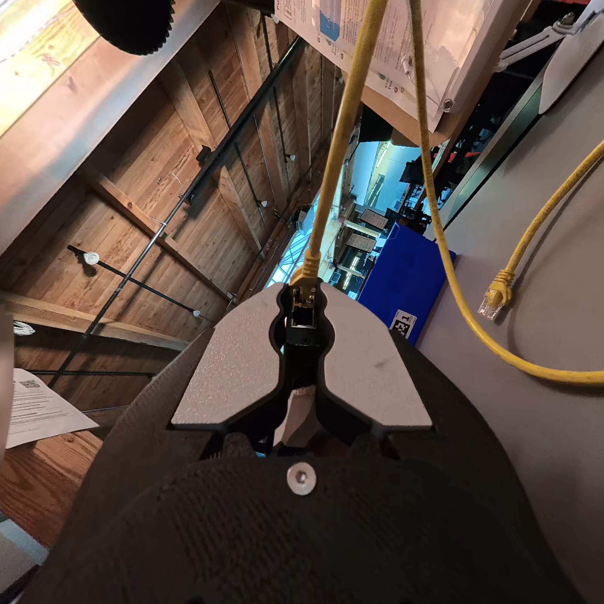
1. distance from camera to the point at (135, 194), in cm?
276.6 centimetres
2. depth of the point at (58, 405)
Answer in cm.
90.8 centimetres
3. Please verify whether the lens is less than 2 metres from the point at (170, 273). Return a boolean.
False
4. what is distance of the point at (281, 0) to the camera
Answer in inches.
18.3 inches
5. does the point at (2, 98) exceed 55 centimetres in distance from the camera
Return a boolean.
True
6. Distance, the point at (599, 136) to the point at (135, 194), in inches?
135.9 inches
